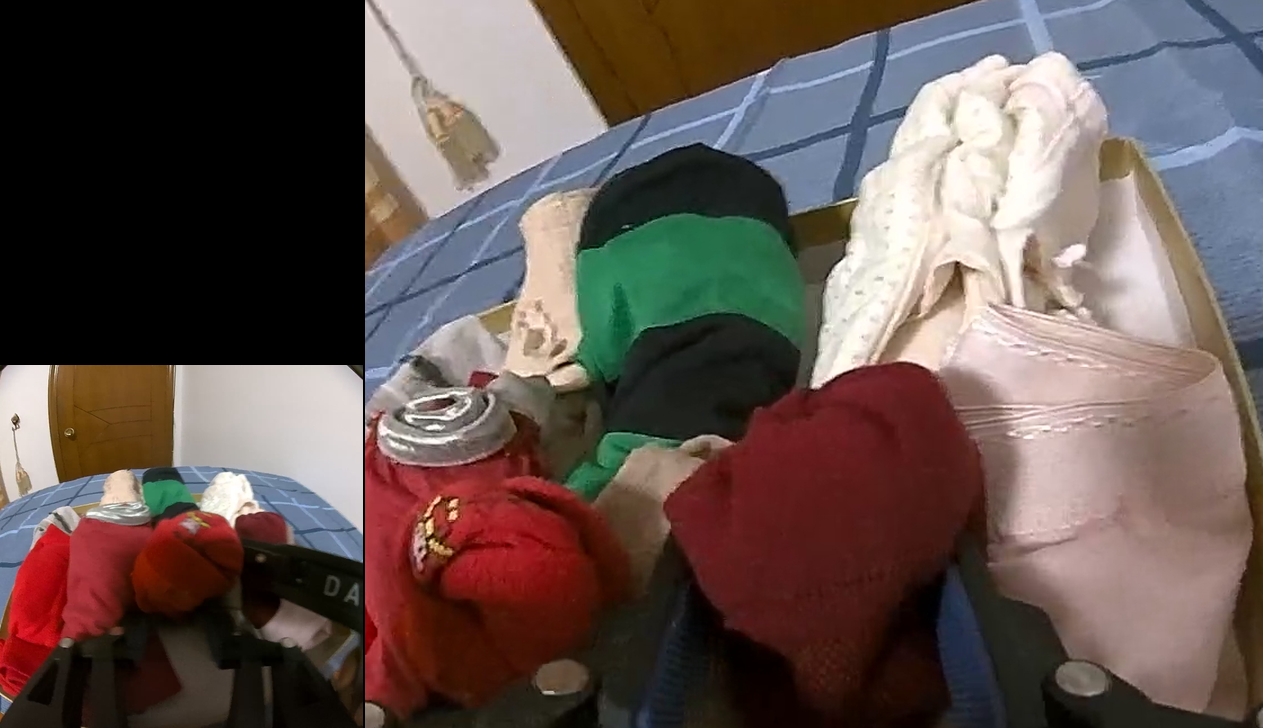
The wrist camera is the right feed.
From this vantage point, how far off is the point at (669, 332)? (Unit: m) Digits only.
0.160
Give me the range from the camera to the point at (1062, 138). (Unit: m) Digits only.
0.151
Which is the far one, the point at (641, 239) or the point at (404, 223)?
point at (404, 223)
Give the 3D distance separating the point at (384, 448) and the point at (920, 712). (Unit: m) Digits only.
0.137
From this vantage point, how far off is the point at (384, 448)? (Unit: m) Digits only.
0.148
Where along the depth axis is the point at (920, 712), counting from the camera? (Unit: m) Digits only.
0.096
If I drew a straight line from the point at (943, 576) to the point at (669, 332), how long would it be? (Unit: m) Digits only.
0.090
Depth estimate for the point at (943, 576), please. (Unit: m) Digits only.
0.098
